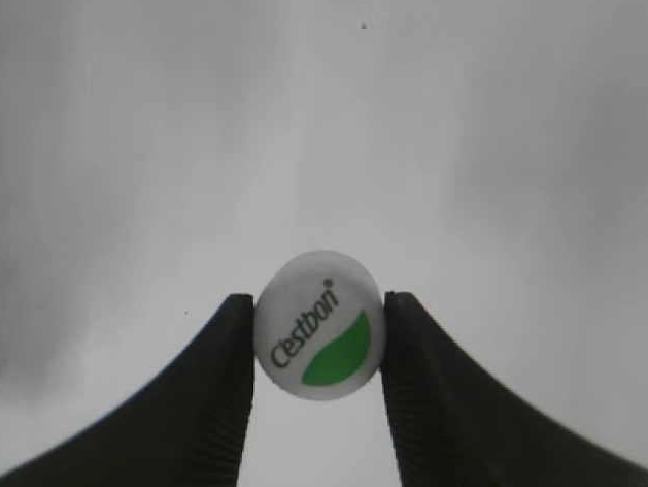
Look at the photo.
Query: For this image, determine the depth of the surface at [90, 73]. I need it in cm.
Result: 18.7 cm
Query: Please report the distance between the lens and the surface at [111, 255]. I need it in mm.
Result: 199 mm
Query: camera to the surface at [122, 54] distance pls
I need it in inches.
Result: 7.3 in
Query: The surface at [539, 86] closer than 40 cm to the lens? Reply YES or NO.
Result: YES
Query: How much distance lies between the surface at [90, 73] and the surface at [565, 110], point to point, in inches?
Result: 6.7 in
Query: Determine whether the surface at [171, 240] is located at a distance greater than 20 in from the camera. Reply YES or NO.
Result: NO
